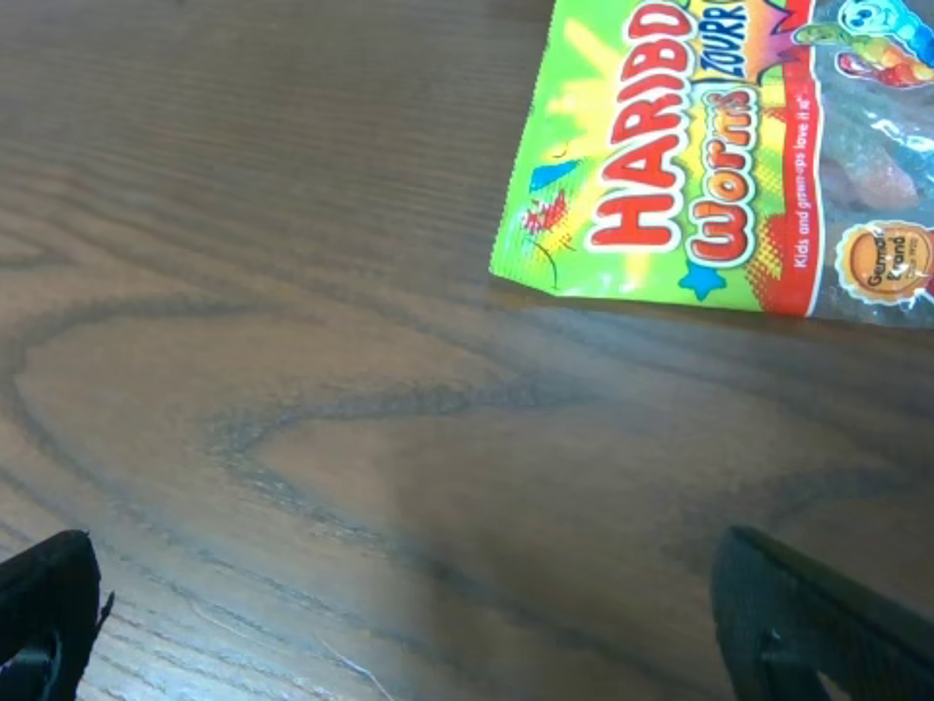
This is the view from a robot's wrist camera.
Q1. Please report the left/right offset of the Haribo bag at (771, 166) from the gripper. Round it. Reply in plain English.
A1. To be in line with the Haribo bag at (771, 166), the fingertips should slide 11 cm to the right.

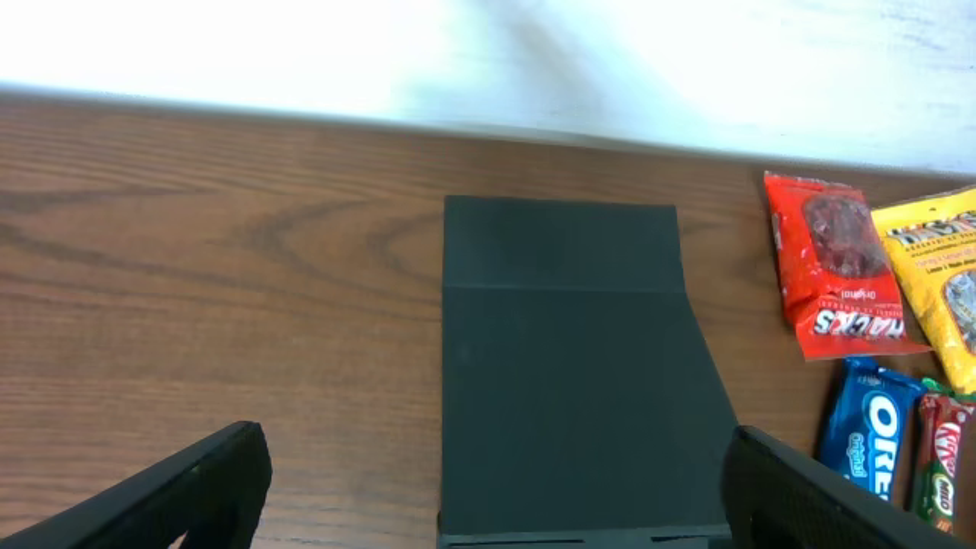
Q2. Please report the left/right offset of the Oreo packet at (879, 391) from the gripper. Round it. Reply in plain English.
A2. To be in line with the Oreo packet at (879, 391), the fingertips should slide 30 cm to the right.

